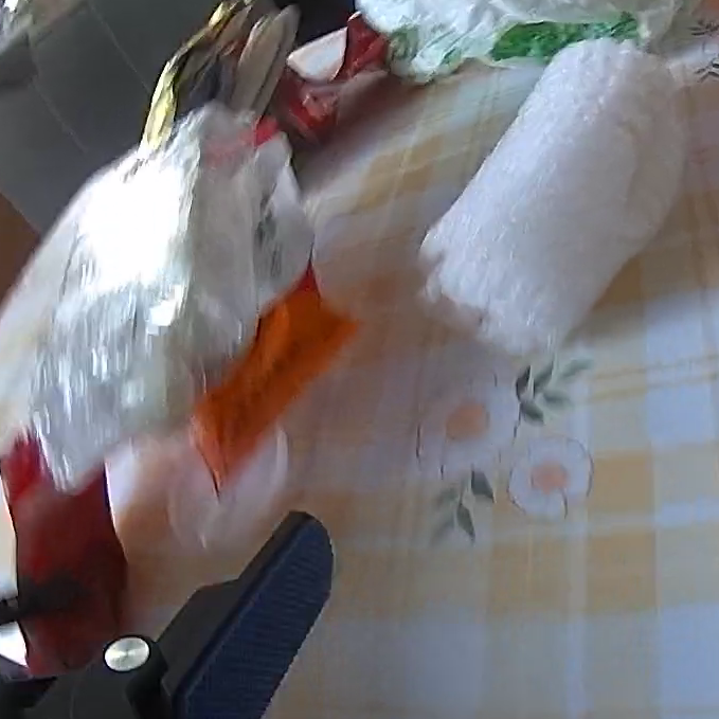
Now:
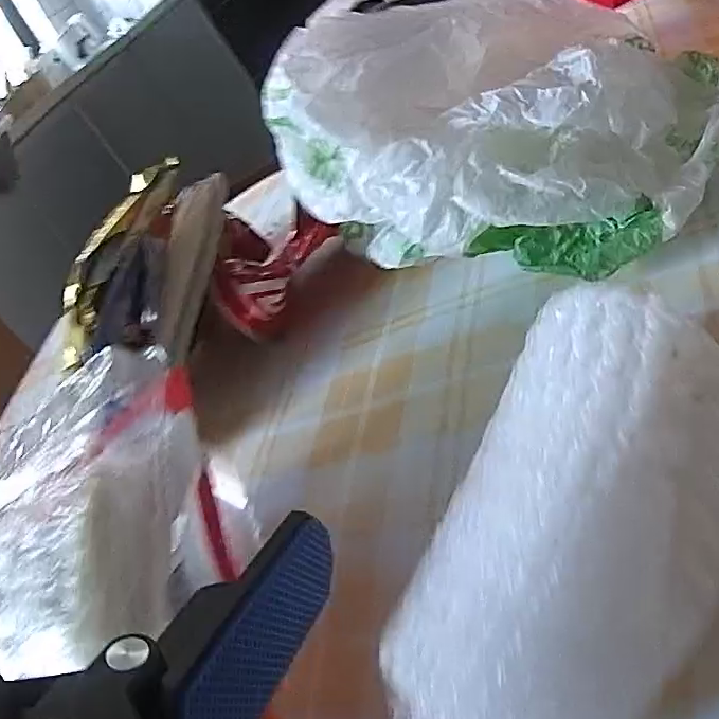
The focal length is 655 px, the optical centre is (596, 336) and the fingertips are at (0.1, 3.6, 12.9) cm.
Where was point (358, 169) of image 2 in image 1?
out of view
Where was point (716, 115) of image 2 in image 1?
out of view
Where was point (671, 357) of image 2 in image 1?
[634, 69]
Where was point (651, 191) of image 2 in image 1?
[633, 11]
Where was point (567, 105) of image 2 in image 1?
out of view
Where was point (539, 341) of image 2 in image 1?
[550, 70]
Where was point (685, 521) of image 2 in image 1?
[643, 171]
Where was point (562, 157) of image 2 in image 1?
out of view
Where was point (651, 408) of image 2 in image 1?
[620, 91]
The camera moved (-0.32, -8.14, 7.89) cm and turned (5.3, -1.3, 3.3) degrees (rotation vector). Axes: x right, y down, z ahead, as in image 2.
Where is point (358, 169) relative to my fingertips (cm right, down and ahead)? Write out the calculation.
Same point in image 1: out of view, so can't triangulate
Depth ≈ 21.2 cm
Right of the camera ≈ -8.3 cm
Down from the camera ≈ -5.8 cm
Offset = (right, down, depth) − fingertips = (-8.3, -5.8, 21.2) − (0.1, 3.6, 12.9) = (-8.4, -9.4, 8.3) cm
Between the fingers? no
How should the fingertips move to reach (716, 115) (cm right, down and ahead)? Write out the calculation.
Same point in image 1: out of view, so can't triangulate
Depth ≈ 24.2 cm
Right of the camera ≈ 4.7 cm
Down from the camera ≈ -8.6 cm
Offset = (right, down, depth) − fingertips = (4.7, -8.6, 24.2) − (0.1, 3.6, 12.9) = (4.6, -12.2, 11.3) cm
Between the fingers? no
